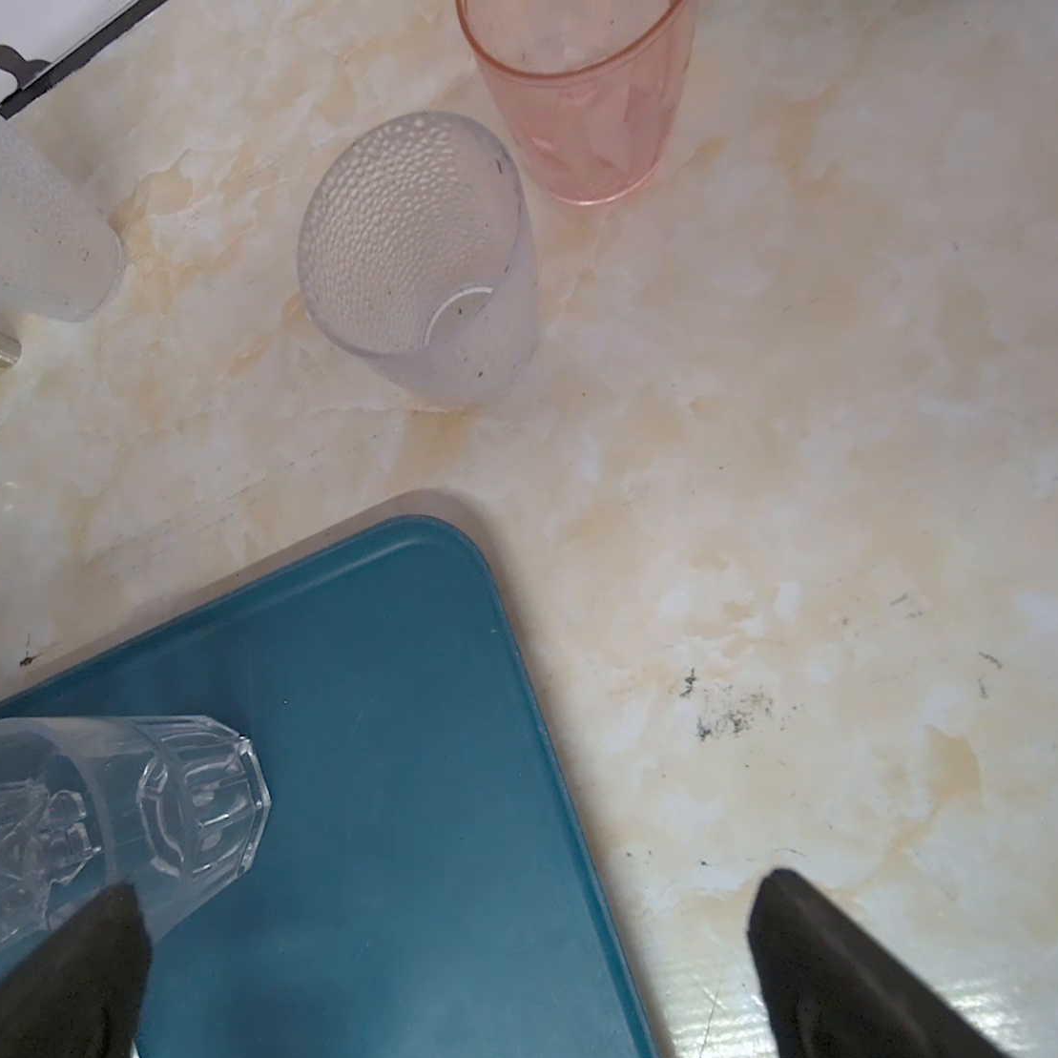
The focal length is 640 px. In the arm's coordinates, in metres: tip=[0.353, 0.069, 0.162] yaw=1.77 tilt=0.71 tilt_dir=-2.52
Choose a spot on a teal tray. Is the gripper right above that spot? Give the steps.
Teal tray: pixel (395, 991)
Where the gripper would land: (592, 774)
Error right in the image: about -0.077 m
Error up in the image: about -0.078 m
Image right, in the arm's axes = (cos(yaw), sin(yaw)) = (cos(1.77), sin(1.77)) = (-0.198, 0.980)
Image up, in the arm's axes = (-sin(yaw), cos(yaw)) = (-0.980, -0.198)
Move = error right * image right + error up * image up = -0.077 * (-0.198, 0.980) + (-0.078) * (-0.980, -0.198) = (0.092, -0.060) m
Goal = tip + move = (0.353, 0.069) + (0.092, -0.060) = (0.445, 0.009) m
Length of the move = sqrt(0.092^2 + (-0.060)^2) = 0.110 m
Lined up (within 0.02 m)? 0.110 >= 0.02, so no
